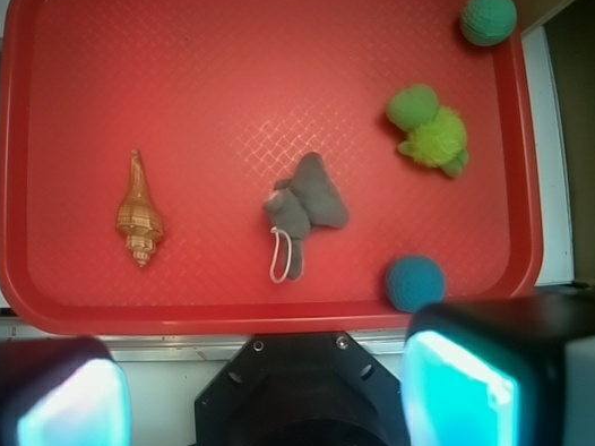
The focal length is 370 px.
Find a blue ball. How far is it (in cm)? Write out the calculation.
Position in the image: (414, 283)
Edge pixels: (387, 294), (442, 269)
Apparent size = √((442 - 387)² + (294 - 269)²) = 60 px
True size ≈ 4.3 cm
Distance = focal length × true size / apparent size = 370 × 4.3 / 60 = 26.5 cm
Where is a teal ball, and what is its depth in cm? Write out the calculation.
Position in the image: (488, 17)
Edge pixels: (460, 19), (516, 19)
Apparent size = 516 - 460 = 56 px
True size ≈ 4.3 cm
Distance = focal length × true size / apparent size = 370 × 4.3 / 56 = 28.4 cm
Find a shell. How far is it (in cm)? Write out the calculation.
Position in the image: (138, 212)
Edge pixels: (116, 215), (152, 203)
Apparent size = √((152 - 116)² + (215 - 203)²) = 38 px
True size ≈ 2.7 cm
Distance = focal length × true size / apparent size = 370 × 2.7 / 38 = 26.3 cm
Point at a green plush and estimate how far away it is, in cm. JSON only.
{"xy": [429, 130], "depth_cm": 27.1}
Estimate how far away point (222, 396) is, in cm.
25.3
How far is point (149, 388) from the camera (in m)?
0.27
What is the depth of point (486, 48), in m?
0.30
